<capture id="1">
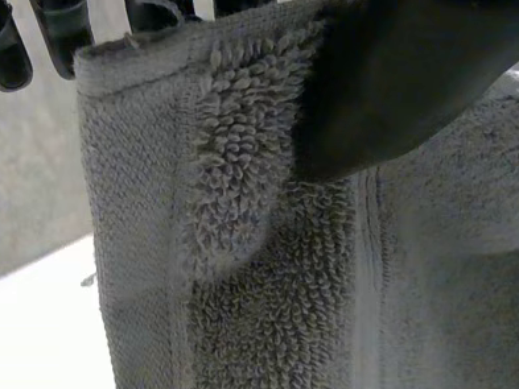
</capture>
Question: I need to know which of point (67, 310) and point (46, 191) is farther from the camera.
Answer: point (46, 191)

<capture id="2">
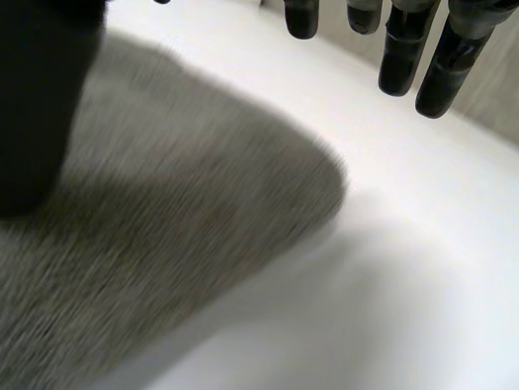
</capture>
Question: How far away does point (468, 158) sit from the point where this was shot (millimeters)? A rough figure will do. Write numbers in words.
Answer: four hundred forty-six millimetres

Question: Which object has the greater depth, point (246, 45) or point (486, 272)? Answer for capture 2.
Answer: point (246, 45)

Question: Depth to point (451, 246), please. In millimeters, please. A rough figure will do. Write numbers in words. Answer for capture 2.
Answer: two hundred seventy-six millimetres

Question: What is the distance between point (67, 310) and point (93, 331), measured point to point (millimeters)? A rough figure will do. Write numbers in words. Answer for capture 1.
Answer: seventy-two millimetres

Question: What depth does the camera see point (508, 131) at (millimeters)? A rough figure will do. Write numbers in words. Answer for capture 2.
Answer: five hundred eighty-four millimetres

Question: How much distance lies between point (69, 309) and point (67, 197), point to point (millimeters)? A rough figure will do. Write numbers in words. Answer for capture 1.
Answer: two hundred twenty-one millimetres

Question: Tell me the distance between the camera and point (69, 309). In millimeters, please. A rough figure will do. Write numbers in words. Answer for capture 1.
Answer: five hundred fifty-one millimetres

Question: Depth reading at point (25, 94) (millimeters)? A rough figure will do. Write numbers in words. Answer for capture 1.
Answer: six hundred seventy millimetres

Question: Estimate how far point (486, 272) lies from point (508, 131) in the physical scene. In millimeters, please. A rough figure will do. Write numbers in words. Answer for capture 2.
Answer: four hundred twenty-three millimetres

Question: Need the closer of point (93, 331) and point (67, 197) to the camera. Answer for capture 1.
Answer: point (93, 331)

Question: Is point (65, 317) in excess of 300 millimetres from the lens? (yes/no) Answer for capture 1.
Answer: yes

